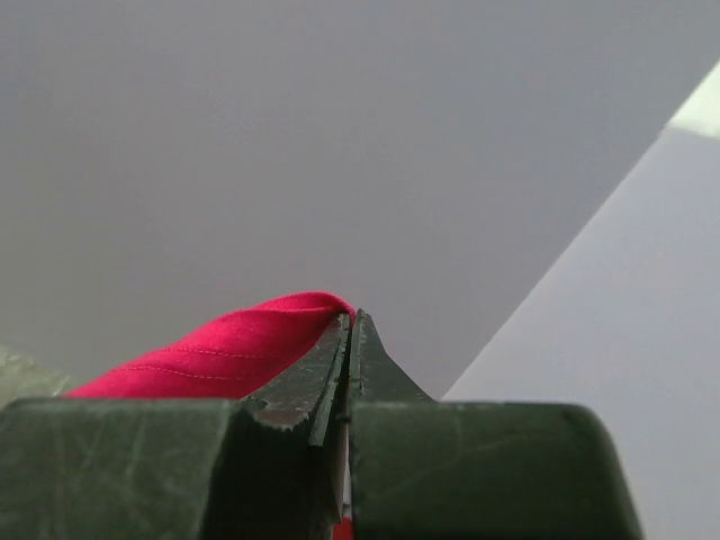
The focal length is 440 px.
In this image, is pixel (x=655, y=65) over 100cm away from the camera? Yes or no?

No.

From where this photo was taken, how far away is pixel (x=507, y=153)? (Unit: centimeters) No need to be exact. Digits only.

61

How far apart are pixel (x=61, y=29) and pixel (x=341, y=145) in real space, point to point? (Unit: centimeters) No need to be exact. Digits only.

39

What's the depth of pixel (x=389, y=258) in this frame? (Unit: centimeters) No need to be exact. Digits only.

68

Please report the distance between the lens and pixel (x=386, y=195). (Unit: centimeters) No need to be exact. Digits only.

64

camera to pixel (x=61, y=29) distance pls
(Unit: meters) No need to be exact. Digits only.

0.57

